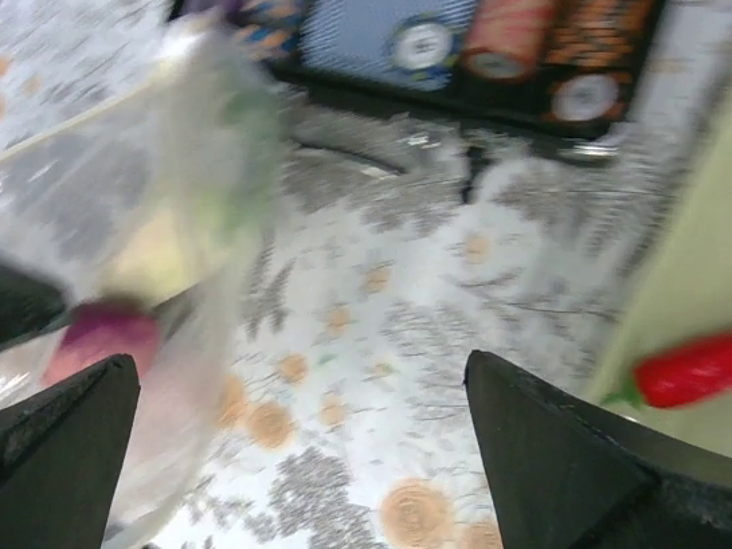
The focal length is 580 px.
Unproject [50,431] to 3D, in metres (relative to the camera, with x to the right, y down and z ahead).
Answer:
(-0.055, 0.027, 0.094)

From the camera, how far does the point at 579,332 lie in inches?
13.06

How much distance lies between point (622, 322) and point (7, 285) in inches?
11.65

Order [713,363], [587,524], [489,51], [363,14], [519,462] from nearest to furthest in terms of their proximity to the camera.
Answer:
[587,524] < [519,462] < [713,363] < [489,51] < [363,14]

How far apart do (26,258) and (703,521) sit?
0.20 metres

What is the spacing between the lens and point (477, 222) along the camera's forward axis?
354 millimetres

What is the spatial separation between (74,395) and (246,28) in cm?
31.1

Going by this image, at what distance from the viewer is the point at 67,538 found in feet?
0.33

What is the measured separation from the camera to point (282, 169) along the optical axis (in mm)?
390

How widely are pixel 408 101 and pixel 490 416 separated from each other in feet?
0.78

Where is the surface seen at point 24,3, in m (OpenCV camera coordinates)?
(-0.291, -0.232, 0.472)

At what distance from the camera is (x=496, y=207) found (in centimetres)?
35.2

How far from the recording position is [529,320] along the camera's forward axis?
0.34 metres

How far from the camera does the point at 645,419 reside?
317 mm

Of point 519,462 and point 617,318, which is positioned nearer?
point 519,462

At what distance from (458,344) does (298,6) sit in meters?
0.23

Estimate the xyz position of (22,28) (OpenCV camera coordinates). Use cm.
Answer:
(-29.2, -21.0, 47.0)

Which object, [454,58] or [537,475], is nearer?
[537,475]

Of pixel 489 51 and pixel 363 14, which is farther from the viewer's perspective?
pixel 363 14

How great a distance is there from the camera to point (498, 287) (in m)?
0.34

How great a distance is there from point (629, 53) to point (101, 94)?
0.36 metres

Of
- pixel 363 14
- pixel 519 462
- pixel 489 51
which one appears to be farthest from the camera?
pixel 363 14

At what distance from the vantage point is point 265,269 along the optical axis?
383 mm
